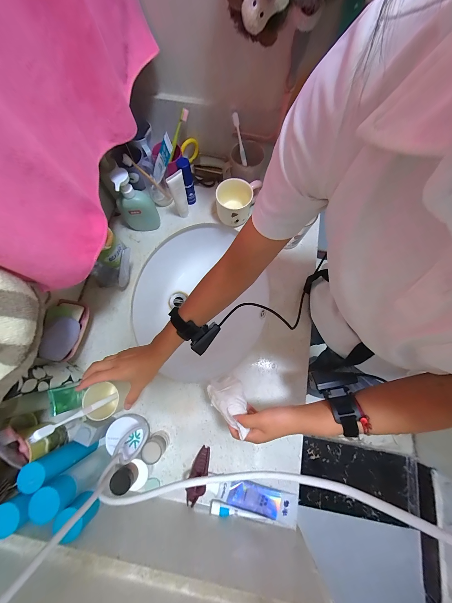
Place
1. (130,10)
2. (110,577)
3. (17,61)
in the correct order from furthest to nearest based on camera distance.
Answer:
1. (130,10)
2. (110,577)
3. (17,61)

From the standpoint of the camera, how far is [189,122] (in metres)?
0.569

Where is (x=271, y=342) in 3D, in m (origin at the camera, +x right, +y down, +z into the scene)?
(0.109, 0.099, 0.524)

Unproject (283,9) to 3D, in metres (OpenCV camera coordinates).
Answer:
(0.066, -0.337, 0.252)

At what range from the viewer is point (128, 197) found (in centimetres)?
49.3

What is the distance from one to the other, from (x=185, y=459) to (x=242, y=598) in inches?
8.35

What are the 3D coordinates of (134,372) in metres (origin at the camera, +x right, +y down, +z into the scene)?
(-0.166, 0.128, 0.396)

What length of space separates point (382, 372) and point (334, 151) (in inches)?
16.52

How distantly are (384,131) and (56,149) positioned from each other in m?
0.352

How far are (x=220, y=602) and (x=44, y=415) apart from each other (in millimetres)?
454

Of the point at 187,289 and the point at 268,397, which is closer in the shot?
the point at 268,397

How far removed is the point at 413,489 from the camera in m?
1.082

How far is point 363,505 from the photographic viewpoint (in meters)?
1.090

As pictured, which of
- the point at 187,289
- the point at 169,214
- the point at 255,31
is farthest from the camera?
the point at 187,289

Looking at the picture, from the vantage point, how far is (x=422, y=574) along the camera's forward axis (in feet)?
3.329

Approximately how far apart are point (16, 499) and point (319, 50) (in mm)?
893

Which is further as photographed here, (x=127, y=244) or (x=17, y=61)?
(x=127, y=244)

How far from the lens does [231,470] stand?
17.79 inches

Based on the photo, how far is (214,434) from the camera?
18.44 inches

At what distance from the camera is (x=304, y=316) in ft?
1.793

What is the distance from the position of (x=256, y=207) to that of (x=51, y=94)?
288 mm

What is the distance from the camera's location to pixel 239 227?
614 mm
